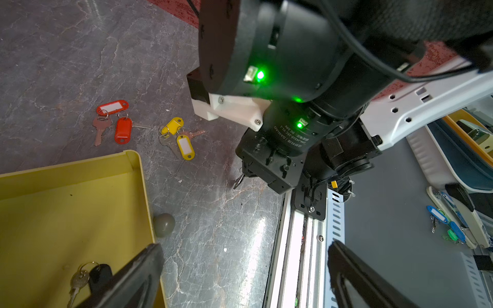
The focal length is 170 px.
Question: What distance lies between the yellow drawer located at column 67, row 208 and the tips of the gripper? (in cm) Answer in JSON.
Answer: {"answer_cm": 26.9}

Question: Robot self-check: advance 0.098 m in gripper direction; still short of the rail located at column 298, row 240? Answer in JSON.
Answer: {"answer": true}

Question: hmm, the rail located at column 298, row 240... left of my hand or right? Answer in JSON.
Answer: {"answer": "right"}

